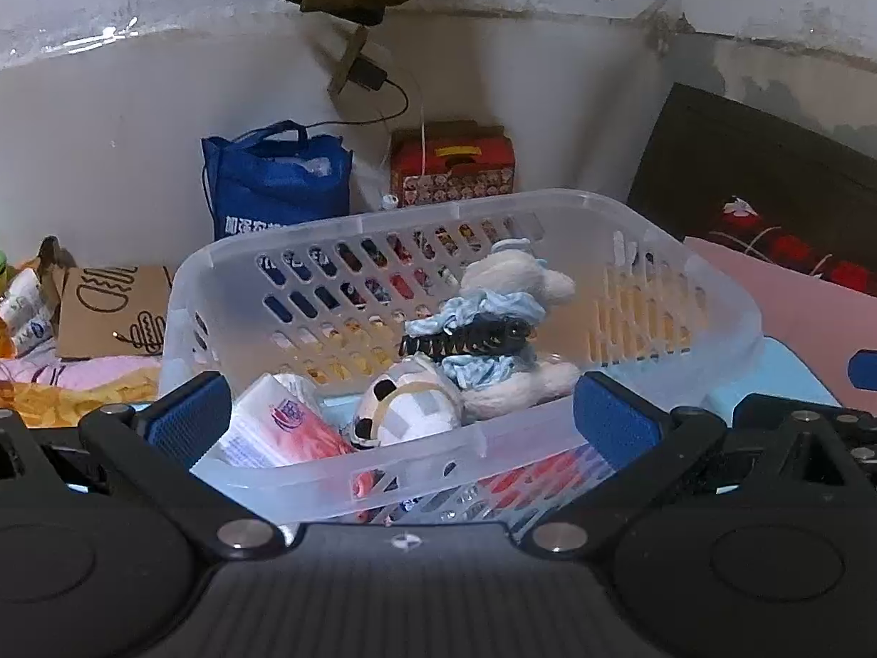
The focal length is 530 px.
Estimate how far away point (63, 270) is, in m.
0.919
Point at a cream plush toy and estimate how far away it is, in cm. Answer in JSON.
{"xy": [516, 278], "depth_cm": 28.2}
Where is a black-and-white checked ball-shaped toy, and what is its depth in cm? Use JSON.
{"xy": [409, 399], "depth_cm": 26.6}
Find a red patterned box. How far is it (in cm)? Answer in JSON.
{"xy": [455, 164], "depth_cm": 109.9}
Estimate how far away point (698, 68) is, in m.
1.163
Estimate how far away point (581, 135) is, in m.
1.236
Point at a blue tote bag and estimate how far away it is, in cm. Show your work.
Pixel: (277, 178)
Opposite edges: (204, 189), (353, 160)
Size in pixels = √((353 − 204)² + (189 − 160)²) = 152 px
Real size ≈ 27.7 cm
Distance from the camera = focal length × real size ÷ size in pixels = 530 × 27.7 ÷ 152 = 96.6 cm
